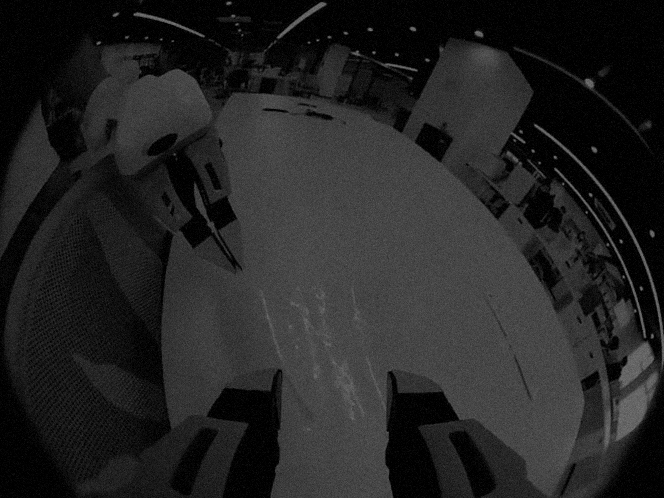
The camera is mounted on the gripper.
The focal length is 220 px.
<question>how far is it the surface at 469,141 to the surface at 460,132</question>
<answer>5.9 inches</answer>
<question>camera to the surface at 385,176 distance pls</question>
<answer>23.7 inches</answer>
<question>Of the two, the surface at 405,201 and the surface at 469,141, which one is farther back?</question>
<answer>the surface at 469,141</answer>
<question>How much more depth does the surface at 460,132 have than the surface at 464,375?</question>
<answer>54.8 inches</answer>
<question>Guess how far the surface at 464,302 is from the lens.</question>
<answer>14.2 inches</answer>
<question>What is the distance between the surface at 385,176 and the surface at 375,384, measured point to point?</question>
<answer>22.1 inches</answer>
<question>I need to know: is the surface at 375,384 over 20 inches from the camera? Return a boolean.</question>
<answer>false</answer>
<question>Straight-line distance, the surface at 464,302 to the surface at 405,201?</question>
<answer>11.8 inches</answer>
